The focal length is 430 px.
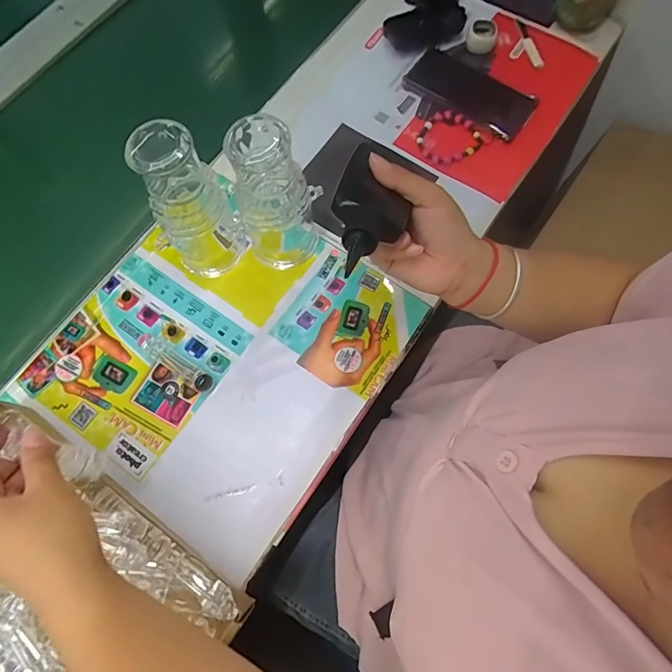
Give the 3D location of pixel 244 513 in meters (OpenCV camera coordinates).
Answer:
(-0.091, 0.176, 0.426)

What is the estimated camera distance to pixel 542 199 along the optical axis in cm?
94.0

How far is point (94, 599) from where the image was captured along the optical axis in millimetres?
268

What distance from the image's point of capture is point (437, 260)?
34.2 centimetres

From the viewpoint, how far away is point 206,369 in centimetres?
47.0

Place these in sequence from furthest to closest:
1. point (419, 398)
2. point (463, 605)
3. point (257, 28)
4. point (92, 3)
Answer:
point (257, 28), point (92, 3), point (419, 398), point (463, 605)

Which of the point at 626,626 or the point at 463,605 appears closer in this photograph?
the point at 626,626

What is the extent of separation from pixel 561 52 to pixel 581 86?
0.101 meters

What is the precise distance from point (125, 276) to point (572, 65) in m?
0.661

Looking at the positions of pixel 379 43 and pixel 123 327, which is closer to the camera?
pixel 123 327

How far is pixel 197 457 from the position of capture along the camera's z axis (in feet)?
1.431

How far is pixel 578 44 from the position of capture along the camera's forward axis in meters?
0.590

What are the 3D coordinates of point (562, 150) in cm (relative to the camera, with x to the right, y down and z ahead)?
(41.3, -33.9, 78.4)

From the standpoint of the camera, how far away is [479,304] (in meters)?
0.378

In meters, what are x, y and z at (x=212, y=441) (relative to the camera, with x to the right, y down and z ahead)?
(-0.127, 0.108, 0.441)

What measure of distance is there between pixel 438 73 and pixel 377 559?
2.034 ft

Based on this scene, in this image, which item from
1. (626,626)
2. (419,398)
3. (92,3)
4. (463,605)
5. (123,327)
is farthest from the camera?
(92,3)

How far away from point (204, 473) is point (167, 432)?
0.202 feet

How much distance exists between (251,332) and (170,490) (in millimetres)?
180

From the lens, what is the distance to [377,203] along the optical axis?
1.041 ft

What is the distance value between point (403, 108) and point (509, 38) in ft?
0.603

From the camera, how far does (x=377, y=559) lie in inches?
17.86

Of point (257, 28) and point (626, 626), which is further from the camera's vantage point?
point (257, 28)
